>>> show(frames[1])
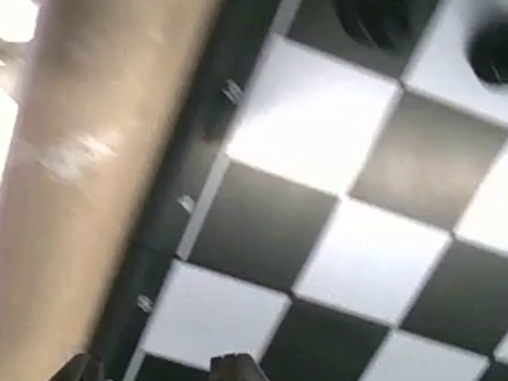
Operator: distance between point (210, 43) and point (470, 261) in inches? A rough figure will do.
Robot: 4 inches
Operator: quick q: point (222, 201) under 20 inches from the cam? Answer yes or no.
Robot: Yes
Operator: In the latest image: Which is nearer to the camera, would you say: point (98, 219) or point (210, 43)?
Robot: Point (210, 43)
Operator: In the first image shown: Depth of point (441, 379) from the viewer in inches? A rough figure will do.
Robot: 9 inches
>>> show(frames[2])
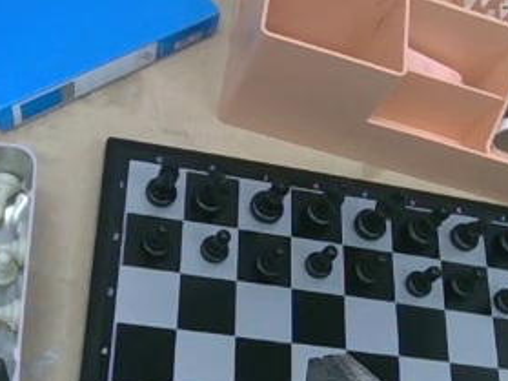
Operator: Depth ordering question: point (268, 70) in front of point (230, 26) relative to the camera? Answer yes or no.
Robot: Yes
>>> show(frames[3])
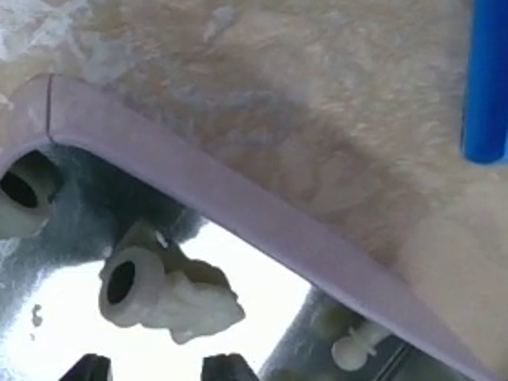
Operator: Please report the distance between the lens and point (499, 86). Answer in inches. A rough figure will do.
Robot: 7 inches
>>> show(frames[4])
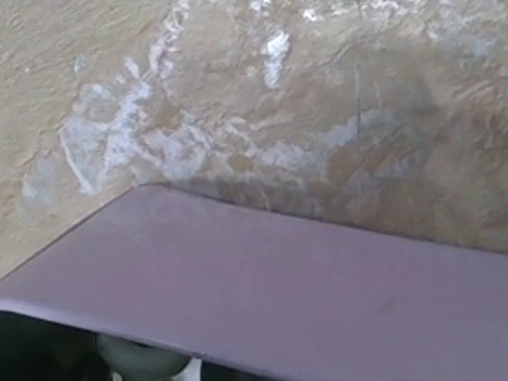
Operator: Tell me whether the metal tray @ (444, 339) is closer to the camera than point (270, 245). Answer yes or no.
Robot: Yes
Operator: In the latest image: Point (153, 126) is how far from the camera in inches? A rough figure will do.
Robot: 6 inches
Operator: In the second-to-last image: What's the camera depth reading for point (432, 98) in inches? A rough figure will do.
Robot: 7 inches
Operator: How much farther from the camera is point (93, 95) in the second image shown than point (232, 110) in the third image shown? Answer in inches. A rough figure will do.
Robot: 12 inches
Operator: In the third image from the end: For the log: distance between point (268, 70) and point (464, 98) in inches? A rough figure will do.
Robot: 5 inches
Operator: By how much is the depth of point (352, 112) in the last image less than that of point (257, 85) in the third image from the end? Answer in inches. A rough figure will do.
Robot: 13 inches
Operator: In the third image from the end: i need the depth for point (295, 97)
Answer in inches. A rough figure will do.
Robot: 18 inches
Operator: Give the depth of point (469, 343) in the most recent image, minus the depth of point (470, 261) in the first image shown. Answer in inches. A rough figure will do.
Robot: -4 inches
